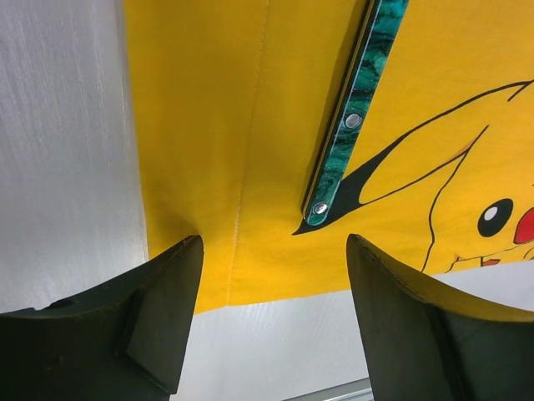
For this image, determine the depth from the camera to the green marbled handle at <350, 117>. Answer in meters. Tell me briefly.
Estimated at 0.129 m.
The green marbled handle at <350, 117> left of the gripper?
No
